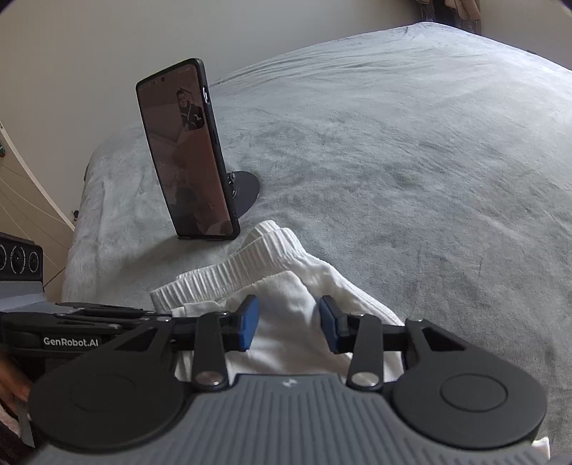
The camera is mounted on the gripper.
the phone at (186, 161) ↔ the ribbed elastic waistband at (257, 258) distance (mm): 112
Euclidean distance the white garment at (286, 286) to the round dark stand at (247, 190) (mm): 163
pixel (379, 273) camera range (mm): 176
